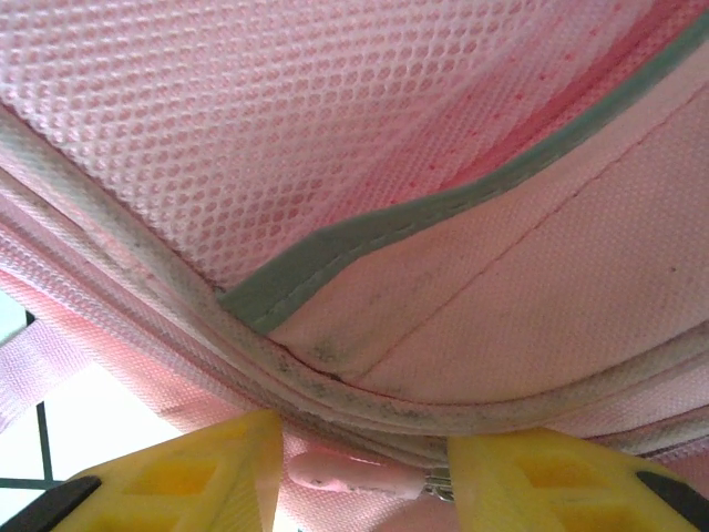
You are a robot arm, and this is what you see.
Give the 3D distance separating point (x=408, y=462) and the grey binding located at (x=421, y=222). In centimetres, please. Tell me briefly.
I get 5.2 centimeters.
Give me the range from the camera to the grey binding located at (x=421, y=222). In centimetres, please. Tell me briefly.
It's about 7.5 centimeters away.
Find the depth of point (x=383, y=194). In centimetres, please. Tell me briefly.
Somewhere near 7.6 centimeters.
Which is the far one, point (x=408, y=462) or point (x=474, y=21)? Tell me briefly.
Point (x=408, y=462) is further.
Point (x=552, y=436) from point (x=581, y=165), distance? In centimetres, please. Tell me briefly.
Close to 4.5 centimeters.
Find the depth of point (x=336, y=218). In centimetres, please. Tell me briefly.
I'd estimate 7.7 centimeters.
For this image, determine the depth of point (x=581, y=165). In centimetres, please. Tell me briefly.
7.0 centimeters from the camera.
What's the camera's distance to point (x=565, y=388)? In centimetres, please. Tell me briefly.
Close to 7.9 centimeters.
